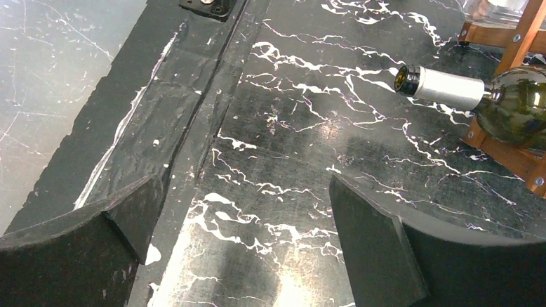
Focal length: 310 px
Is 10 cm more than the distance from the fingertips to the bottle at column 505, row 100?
Nope.

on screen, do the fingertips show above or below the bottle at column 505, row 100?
Below.

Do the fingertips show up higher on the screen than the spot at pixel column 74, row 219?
Yep.

